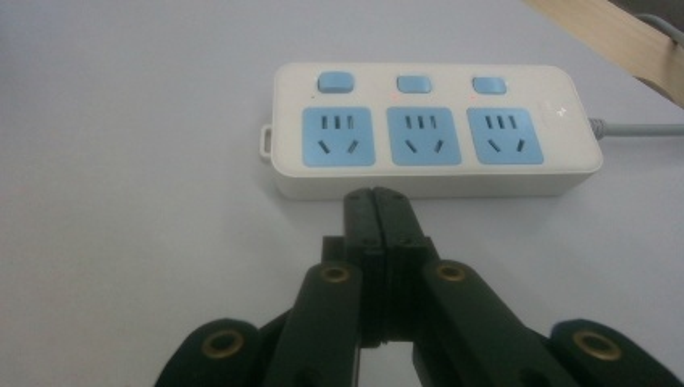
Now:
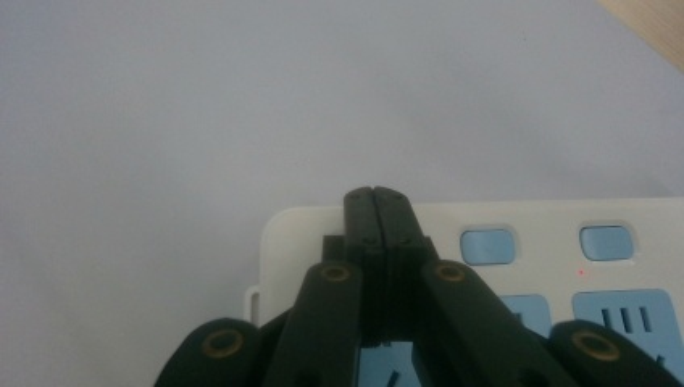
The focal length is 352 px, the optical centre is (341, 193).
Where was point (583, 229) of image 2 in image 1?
[474, 78]
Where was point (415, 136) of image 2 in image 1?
[375, 54]
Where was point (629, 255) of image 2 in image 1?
[504, 92]
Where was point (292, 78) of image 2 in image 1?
[294, 22]
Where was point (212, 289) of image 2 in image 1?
[238, 132]
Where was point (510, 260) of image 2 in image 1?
[428, 91]
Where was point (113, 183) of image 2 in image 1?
[175, 74]
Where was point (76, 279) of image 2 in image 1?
[149, 125]
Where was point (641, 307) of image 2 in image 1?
[510, 116]
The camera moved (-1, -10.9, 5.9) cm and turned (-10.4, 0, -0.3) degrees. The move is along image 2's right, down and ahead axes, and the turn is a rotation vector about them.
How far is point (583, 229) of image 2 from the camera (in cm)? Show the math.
Match in image 1: (474, 78)
Lens distortion: small
With the camera's turn undone = (474, 78) rotated by (10.4, 0, 0.3) degrees = (486, 3)
Parallax in y = 3 − 229 = -226 px
Pixels from centre = 3 − 193 = -190 px
Depth = (focal length × move down − pixels from centre × move ahead) / parallax = (352 × (-10.9) − (-190) × 5.9) / (-226) = (-3836.8 − (-1121)) / (-226) = -2715.8 / (-226) = 12.0 cm
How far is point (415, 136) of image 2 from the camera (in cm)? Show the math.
Match in image 1: (375, 54)
Lens distortion: small
With the camera's turn undone = (375, 54) rotated by (10.4, 0, 0.3) degrees = (379, -26)
Parallax in y = -26 − 136 = -162 px
Pixels from centre = -26 − 193 = -219 px
Depth = (focal length × move down − pixels from centre × move ahead) / parallax = (352 × (-10.9) − (-219) × 5.9) / (-162) = (-3836.8 − (-1292.1)) / (-162) = -2544.7 / (-162) = 15.7 cm
